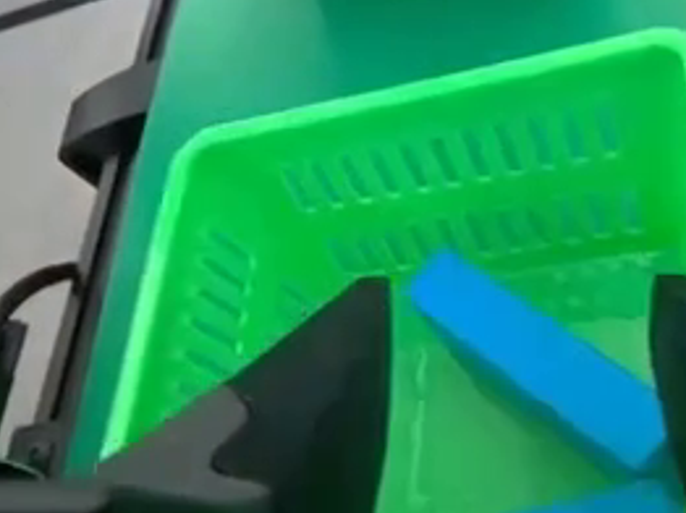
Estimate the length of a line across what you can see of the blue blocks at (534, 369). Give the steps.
Actual span ~ 1.6 cm
Edges: (516, 396), (564, 328)
Apparent span = sqrt((564 - 516)**2 + (396 - 328)**2) = 83 px
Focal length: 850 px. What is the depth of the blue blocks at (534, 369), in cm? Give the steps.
Depth = focal length * actual span / apparent span = 850 * 1.6 / 83 = 16.4 cm
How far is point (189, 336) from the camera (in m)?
0.17
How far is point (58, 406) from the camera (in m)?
0.24
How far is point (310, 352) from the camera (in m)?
0.08
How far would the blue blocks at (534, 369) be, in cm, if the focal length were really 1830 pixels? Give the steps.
Depth = focal length * actual span / apparent span = 1830 * 1.6 / 83 = 35.3 cm
